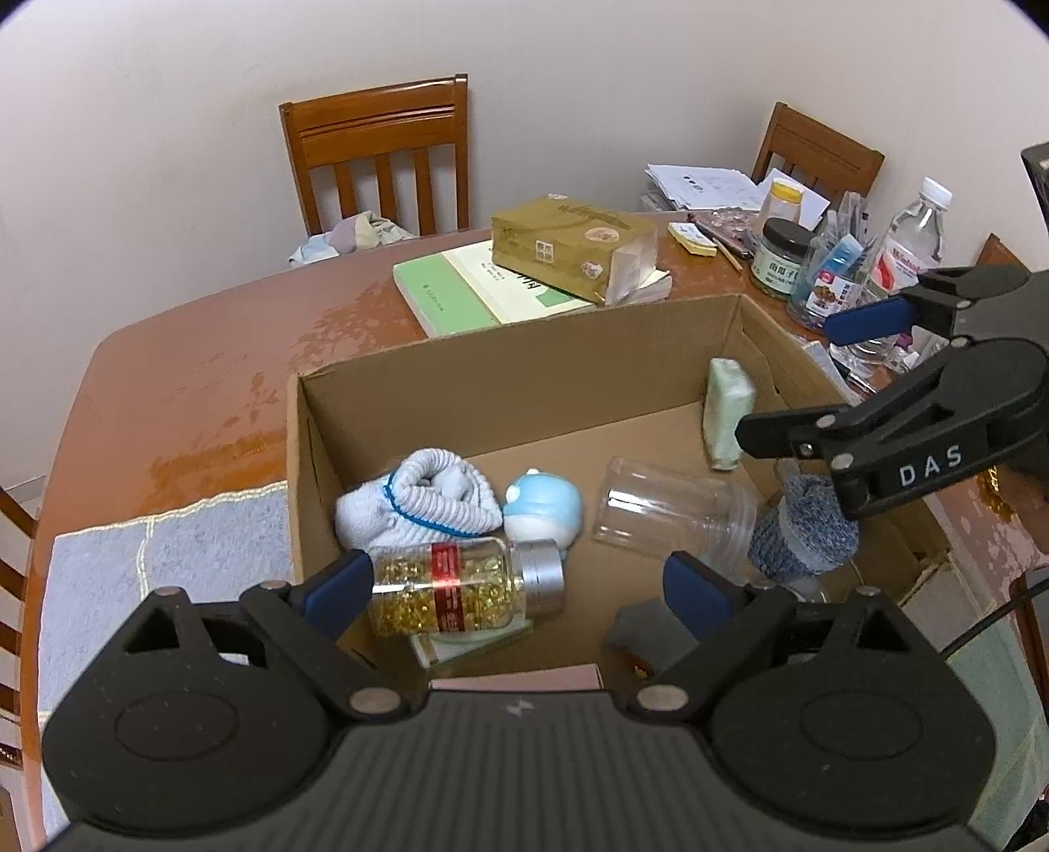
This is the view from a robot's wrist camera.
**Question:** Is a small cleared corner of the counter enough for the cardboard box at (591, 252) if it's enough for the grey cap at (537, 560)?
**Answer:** No.

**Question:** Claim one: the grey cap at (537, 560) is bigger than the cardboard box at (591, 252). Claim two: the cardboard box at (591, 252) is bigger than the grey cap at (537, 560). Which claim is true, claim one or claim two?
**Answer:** Claim two.

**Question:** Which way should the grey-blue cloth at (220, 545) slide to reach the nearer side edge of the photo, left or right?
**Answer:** Left.

